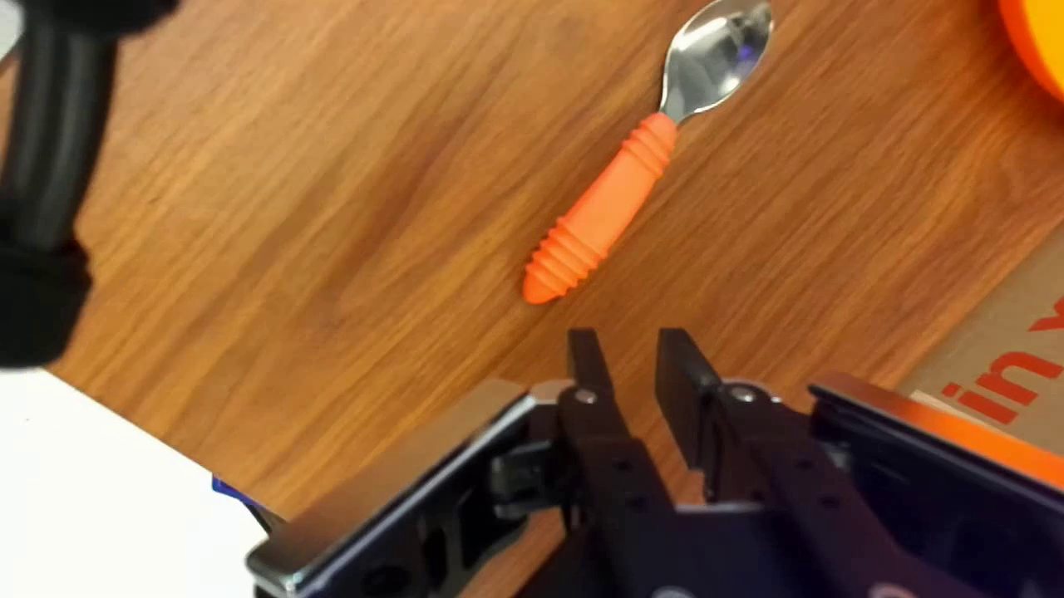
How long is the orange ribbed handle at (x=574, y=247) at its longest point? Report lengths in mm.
Roughly 85 mm at its longest.
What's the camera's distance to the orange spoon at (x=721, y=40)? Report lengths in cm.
About 22.0 cm.
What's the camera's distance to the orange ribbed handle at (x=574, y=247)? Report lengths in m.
Somewhere near 0.226 m.
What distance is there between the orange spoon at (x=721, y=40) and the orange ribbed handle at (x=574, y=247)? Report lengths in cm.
Somewhere around 9.1 cm.
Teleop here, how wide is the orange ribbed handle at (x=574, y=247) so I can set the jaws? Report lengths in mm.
About 20 mm.
